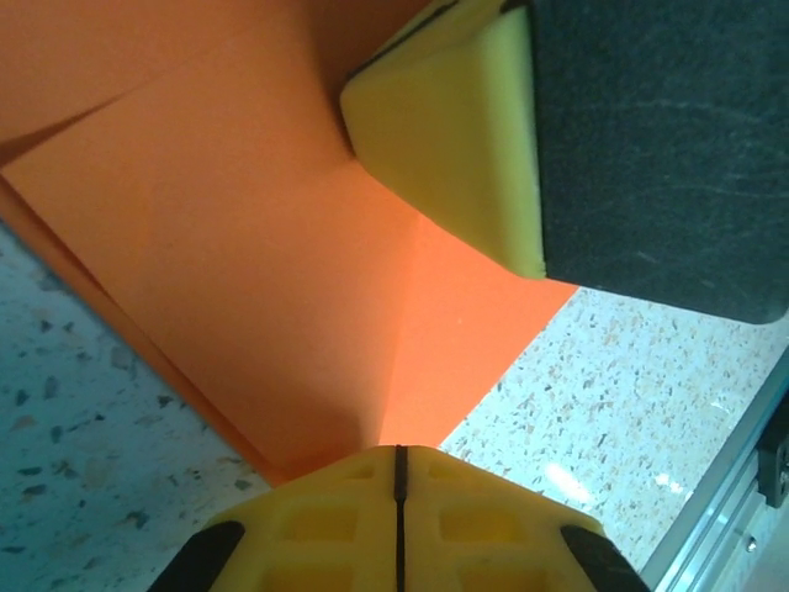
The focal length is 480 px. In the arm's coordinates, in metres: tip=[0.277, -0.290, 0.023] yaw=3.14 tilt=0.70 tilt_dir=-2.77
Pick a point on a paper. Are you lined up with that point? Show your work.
Paper: at (247, 247)
Going straight down, the gripper lands at: (365, 444)
Offset right in the picture ~ -0.022 m
Offset up in the picture ~ 0.044 m
Picture right, in the arm's axes = (cos(yaw), sin(yaw)) = (cos(3.14), sin(3.14)) = (-1.000, 0.002)
Picture up, in the arm's axes = (-sin(yaw), cos(yaw)) = (-0.002, -1.000)
Move = offset right * picture right + offset up * picture up = -0.022 * (-1.000, 0.002) + 0.044 * (-0.002, -1.000) = (0.022, -0.044) m
Target = tip + move = (0.277, -0.290) + (0.022, -0.044) = (0.299, -0.334) m
Distance to move = sqrt(0.022**2 + (-0.044)**2) = 0.049 m
Lined up (within 0.02 m)? 0.049 >= 0.02, so no
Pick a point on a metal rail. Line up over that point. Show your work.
Metal rail: at (727, 519)
Going straight down, the gripper lands at: (365, 444)
Offset right in the picture ~ 0.252 m
Offset up in the picture ~ -0.141 m
Picture right, in the arm's axes = (cos(yaw), sin(yaw)) = (cos(3.14), sin(3.14)) = (-1.000, 0.002)
Picture up, in the arm's axes = (-sin(yaw), cos(yaw)) = (-0.002, -1.000)
Move = offset right * picture right + offset up * picture up = 0.252 * (-1.000, 0.002) + (-0.141) * (-0.002, -1.000) = (-0.252, 0.142) m
Target = tip + move = (0.277, -0.290) + (-0.252, 0.142) = (0.025, -0.148) m
Distance to move = sqrt((-0.252)**2 + 0.142**2) = 0.289 m
Lined up already (within 0.02 m)? 0.289 >= 0.02, so no
